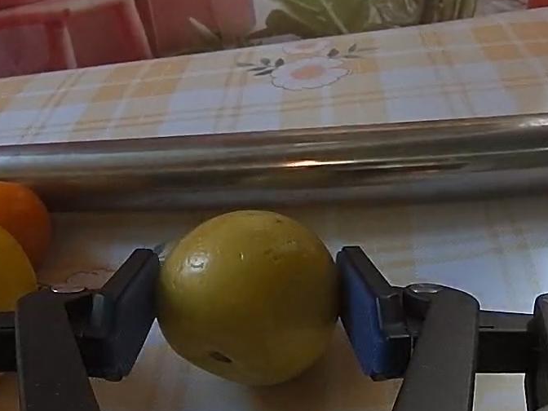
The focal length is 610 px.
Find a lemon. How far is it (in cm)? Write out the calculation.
Location: (250, 285)
Endpoints: (158, 298), (338, 298)
Size in the image = 338 − 158 = 180 px
True size ≈ 3.9 cm
Depth = focal length × true size / size in the image = 610 × 3.9 / 180 = 13.2 cm
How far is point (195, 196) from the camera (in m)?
0.212
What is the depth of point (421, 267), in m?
0.183
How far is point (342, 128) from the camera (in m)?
0.208
